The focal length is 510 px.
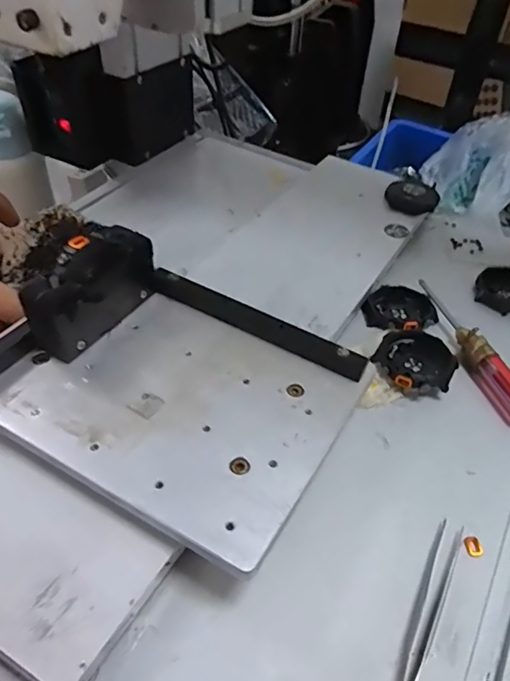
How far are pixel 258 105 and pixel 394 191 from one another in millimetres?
433

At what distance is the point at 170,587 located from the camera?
0.24 meters

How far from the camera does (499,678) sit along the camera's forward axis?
8.57 inches

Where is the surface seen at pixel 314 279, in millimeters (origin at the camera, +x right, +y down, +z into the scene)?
(45, -43, 387)

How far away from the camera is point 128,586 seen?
216 millimetres

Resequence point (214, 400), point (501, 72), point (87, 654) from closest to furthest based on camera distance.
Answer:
point (87, 654) < point (214, 400) < point (501, 72)

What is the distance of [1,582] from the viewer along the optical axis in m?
0.21

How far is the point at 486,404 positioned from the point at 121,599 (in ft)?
0.85

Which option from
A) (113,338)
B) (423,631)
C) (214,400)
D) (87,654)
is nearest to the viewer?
(87,654)

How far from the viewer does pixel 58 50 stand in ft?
0.93

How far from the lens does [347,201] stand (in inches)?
18.70

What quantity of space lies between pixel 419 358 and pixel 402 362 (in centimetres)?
1.2

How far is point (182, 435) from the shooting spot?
0.26m

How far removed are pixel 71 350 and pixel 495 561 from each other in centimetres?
25.8

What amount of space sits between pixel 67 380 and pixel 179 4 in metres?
0.23

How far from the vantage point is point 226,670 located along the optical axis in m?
0.21

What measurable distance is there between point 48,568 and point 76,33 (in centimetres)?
27.0

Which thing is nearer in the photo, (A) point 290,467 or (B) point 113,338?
(A) point 290,467

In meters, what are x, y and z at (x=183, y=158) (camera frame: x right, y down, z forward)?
(-0.078, -0.194, 0.582)

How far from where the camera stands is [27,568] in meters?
0.22

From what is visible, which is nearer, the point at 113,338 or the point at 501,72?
the point at 113,338

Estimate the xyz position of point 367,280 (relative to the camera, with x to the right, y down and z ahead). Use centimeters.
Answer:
(8.7, -4.3, 39.3)

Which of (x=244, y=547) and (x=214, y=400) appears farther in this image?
(x=214, y=400)
